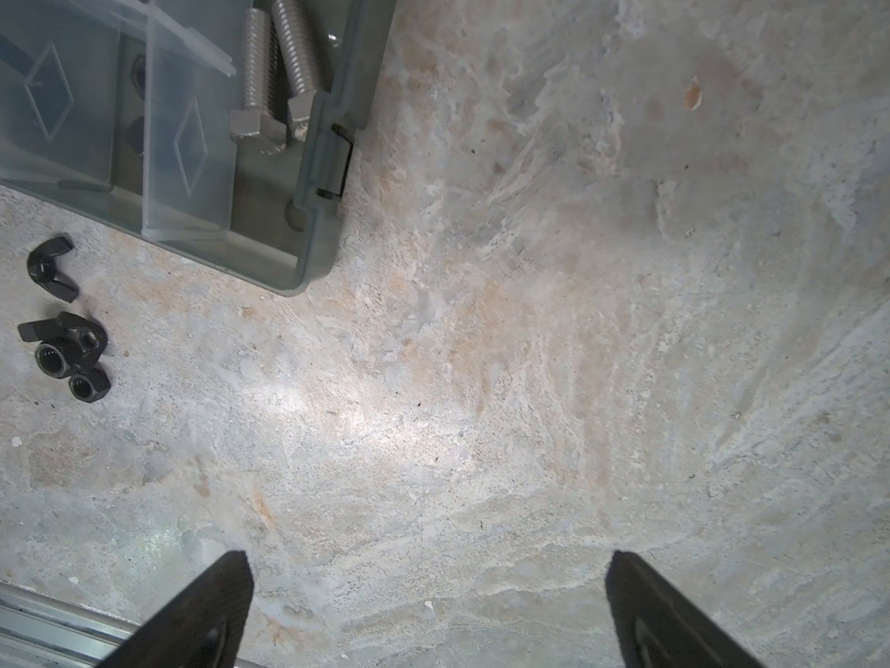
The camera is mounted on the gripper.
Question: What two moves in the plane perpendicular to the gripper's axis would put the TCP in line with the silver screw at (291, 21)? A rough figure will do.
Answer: Move 0.06 m to the left and 0.14 m up.

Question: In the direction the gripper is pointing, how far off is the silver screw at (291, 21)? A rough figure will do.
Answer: 0.14 m.

